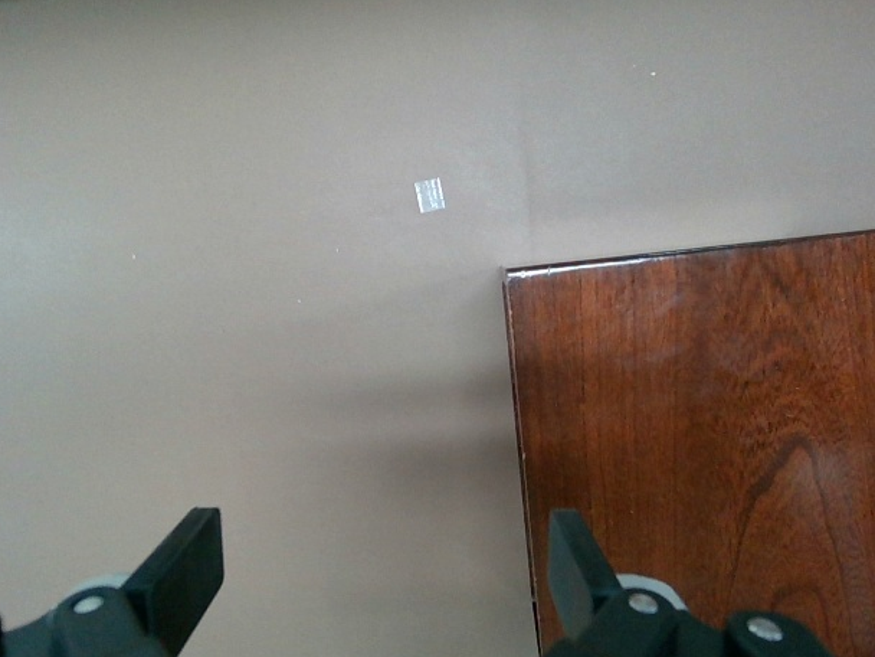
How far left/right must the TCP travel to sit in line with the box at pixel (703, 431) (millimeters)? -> 176 to the right
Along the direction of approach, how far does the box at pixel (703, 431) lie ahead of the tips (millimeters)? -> 159
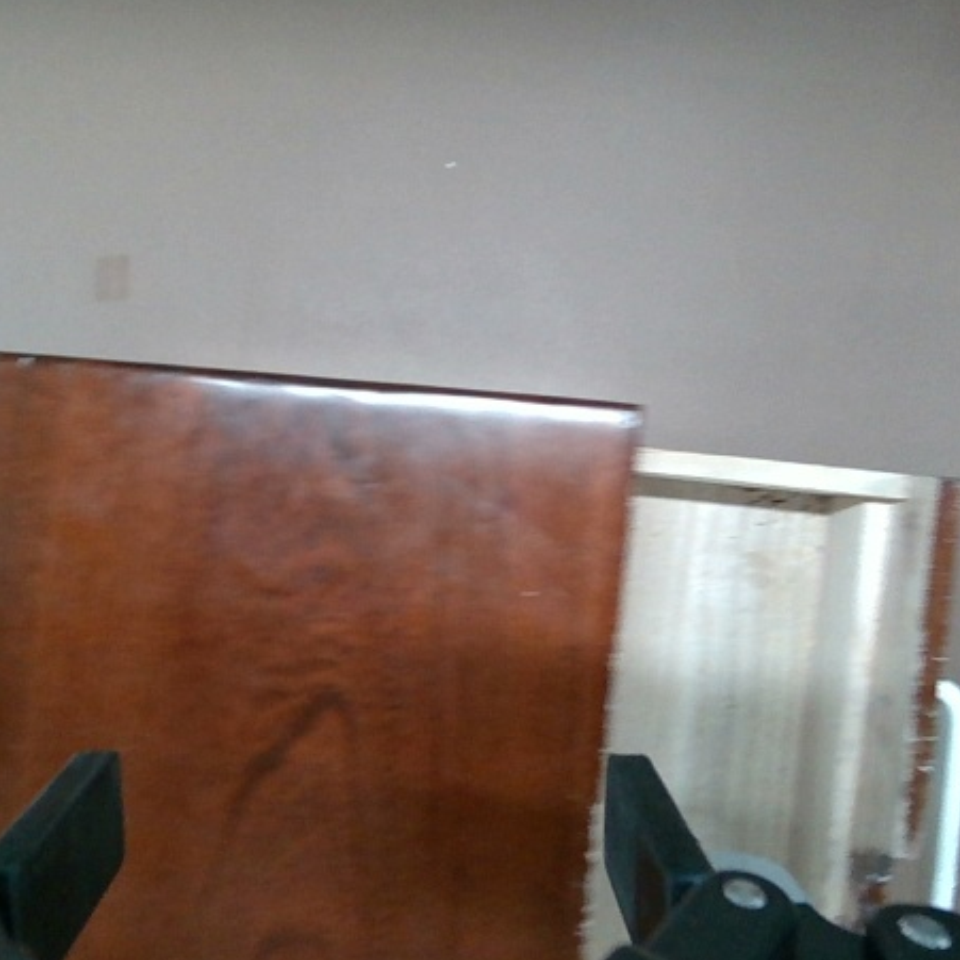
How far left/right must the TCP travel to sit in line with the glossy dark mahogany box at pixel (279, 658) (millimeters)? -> 39 to the left
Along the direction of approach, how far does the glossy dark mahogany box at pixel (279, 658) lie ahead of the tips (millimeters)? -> 139
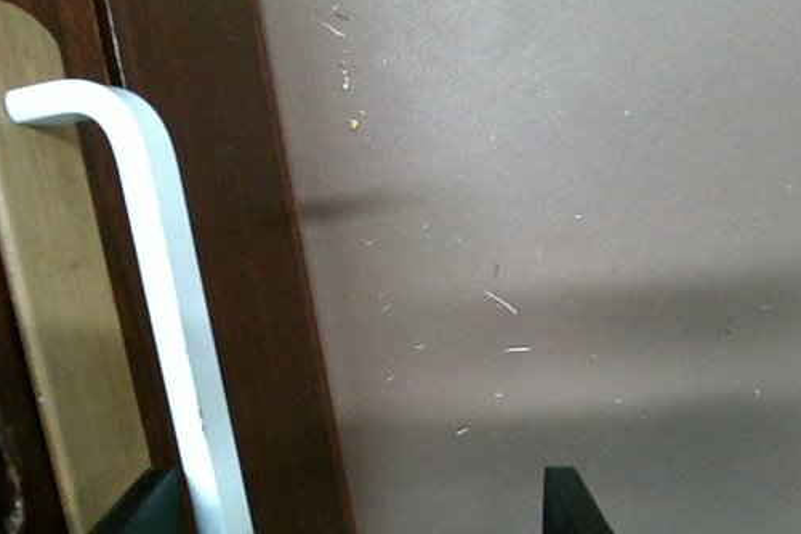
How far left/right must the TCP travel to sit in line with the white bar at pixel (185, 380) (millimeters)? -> 37 to the left
